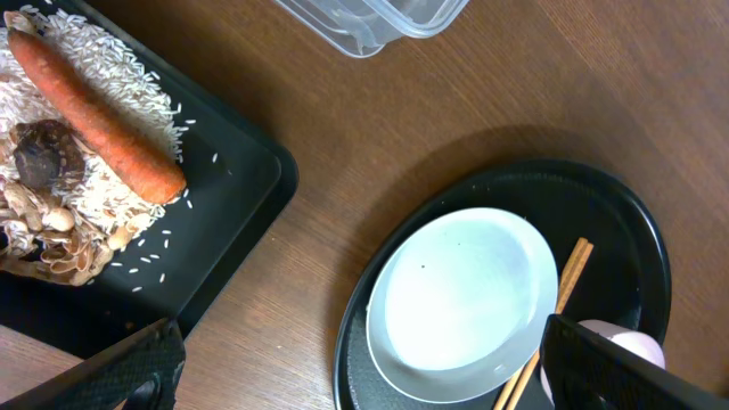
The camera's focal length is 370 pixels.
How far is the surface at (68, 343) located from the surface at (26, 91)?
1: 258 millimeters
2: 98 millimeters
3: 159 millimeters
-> 3
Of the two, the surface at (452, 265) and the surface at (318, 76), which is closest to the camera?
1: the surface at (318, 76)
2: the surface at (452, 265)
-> 1
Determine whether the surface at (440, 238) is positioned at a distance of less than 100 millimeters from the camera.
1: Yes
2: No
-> 2
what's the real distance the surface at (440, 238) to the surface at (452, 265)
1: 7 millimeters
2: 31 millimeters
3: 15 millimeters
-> 2
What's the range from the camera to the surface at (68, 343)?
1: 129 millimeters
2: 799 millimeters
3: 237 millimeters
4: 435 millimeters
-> 3
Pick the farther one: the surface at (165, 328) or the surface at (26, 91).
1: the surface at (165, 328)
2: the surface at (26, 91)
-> 2
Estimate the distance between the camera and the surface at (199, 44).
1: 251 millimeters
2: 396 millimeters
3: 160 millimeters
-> 1
